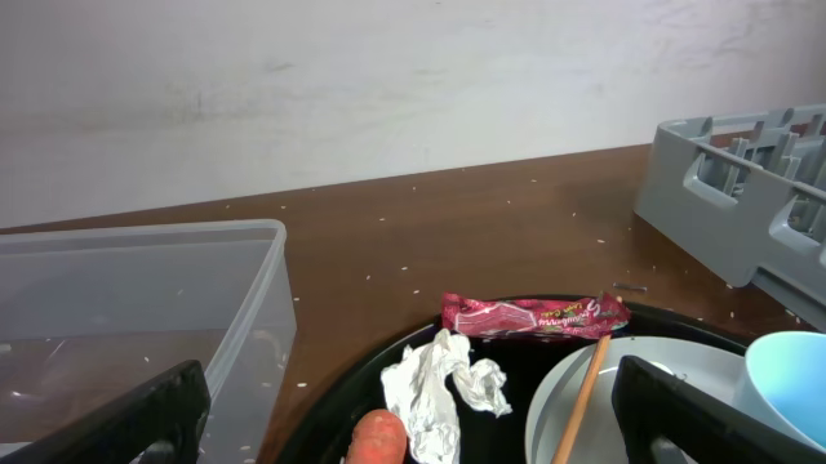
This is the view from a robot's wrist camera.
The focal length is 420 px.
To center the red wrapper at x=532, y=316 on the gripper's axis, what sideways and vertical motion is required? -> right: 88 millimeters, down: 120 millimeters
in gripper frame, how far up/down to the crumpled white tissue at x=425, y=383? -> down: 137 millimeters
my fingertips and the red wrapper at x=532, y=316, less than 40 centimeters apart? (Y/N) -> Y
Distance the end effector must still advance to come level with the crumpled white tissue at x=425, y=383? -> 132 millimeters
